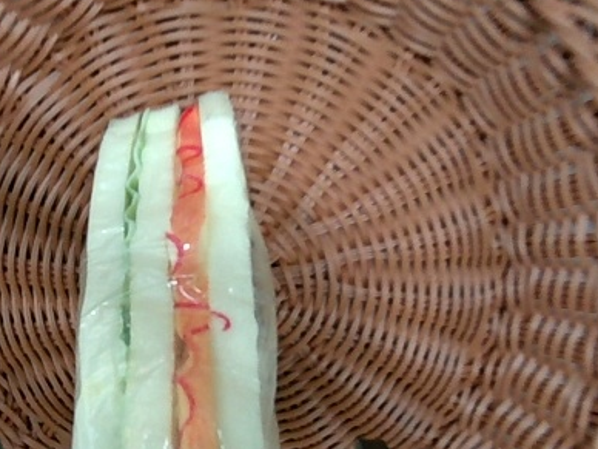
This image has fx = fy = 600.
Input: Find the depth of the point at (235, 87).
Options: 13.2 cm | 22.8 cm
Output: 22.8 cm
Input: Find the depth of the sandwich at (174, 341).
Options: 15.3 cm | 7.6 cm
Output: 15.3 cm
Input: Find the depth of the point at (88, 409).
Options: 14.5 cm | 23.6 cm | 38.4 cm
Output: 14.5 cm
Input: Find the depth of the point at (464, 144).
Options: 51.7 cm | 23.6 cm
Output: 23.6 cm
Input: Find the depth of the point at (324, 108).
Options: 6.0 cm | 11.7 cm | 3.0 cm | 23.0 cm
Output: 23.0 cm
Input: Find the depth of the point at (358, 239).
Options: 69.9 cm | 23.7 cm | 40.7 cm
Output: 23.7 cm
